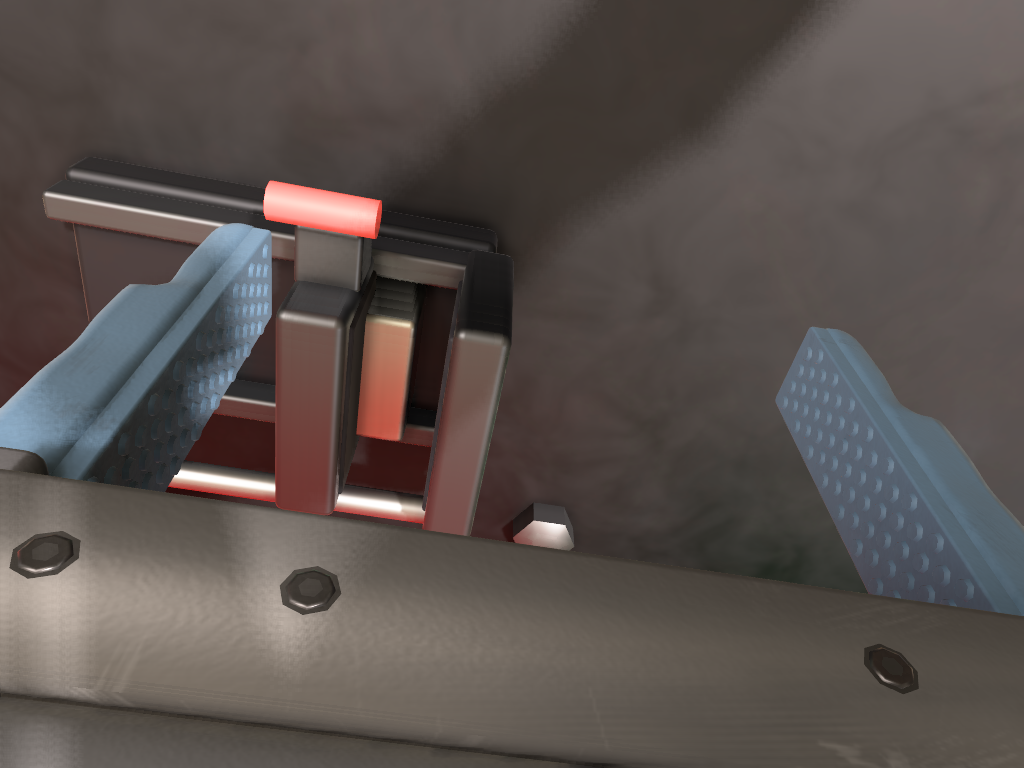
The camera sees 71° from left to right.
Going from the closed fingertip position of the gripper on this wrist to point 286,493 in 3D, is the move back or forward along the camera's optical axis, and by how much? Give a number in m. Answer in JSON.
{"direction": "forward", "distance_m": 0.202}

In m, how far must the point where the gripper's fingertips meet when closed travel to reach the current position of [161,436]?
0.08

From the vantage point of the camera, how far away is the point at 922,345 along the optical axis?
1.422ft

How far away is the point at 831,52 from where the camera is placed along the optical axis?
34.5 cm

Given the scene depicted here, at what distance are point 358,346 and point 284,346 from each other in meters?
0.04

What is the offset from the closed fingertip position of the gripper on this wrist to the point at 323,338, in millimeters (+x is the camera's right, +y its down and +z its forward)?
(-85, -6, 152)

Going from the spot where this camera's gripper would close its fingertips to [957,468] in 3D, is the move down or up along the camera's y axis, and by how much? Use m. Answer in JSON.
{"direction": "down", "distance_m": 0.027}

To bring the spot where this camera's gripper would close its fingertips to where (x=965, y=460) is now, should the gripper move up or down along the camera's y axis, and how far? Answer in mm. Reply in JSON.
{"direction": "down", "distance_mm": 26}

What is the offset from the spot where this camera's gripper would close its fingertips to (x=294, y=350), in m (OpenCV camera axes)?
(-0.099, -0.001, 0.156)

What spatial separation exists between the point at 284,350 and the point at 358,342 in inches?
1.48

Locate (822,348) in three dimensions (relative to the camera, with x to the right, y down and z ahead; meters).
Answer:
(0.062, -0.007, 0.145)

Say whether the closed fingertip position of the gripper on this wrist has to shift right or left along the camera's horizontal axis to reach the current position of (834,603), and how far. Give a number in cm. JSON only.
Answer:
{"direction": "right", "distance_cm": 2.5}

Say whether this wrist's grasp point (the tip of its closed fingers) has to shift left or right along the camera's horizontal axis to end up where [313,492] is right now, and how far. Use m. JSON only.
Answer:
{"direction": "left", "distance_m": 0.103}

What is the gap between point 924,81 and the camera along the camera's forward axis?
0.35 metres

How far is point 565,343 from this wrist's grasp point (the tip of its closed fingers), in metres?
0.29

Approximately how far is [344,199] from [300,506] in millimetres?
156

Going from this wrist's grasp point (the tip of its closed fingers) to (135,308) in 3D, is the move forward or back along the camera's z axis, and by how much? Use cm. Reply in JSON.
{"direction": "back", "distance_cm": 4.3}

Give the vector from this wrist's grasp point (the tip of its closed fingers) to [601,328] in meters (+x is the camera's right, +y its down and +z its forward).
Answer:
(0.048, -0.020, 0.279)

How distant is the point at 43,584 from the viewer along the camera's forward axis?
0.06 metres

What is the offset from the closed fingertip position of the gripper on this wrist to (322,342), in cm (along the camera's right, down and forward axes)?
(-8.6, -0.4, 15.3)
